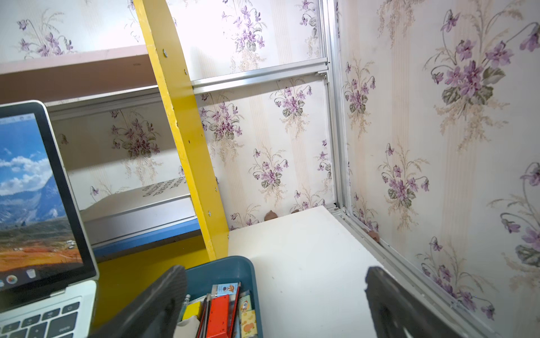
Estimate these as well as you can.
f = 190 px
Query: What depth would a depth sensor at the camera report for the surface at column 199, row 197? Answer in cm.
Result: About 32.4 cm.
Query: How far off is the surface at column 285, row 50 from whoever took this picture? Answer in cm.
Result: The depth is 53.3 cm.
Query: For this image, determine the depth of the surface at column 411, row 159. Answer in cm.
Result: Maybe 36.9 cm.
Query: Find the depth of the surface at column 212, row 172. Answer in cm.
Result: 48.9 cm or so.
